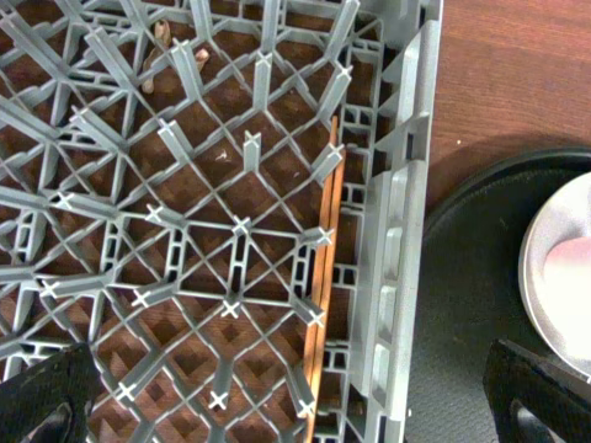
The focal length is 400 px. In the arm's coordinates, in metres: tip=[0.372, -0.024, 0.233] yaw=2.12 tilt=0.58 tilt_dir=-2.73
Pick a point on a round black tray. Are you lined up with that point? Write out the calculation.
Round black tray: pixel (470, 314)
Where the gripper would land: (264, 296)
Gap right in the image ≈ 0.181 m
Gap up in the image ≈ -0.016 m
Image right, in the arm's axes = (cos(yaw), sin(yaw)) = (cos(2.12), sin(2.12)) = (-0.522, 0.853)
Image up, in the arm's axes = (-sin(yaw), cos(yaw)) = (-0.853, -0.522)
Move = gap right · image right + gap up · image up = 0.181 · (-0.522, 0.853) + (-0.016) · (-0.853, -0.522) = (-0.081, 0.163) m
New position = tip + move = (0.372, -0.024) + (-0.081, 0.163) = (0.291, 0.139) m
Distance to move = √((-0.081)² + 0.163²) = 0.182 m
Lined up (within 0.02 m)? 0.182 ≥ 0.02, so no
